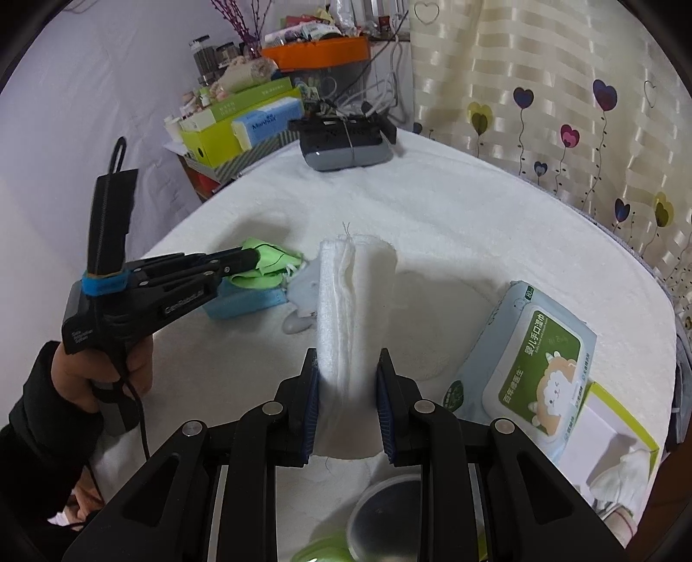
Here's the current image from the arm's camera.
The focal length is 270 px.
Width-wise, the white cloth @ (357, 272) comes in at 27 mm.
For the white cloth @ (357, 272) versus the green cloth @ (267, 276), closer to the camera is the white cloth.
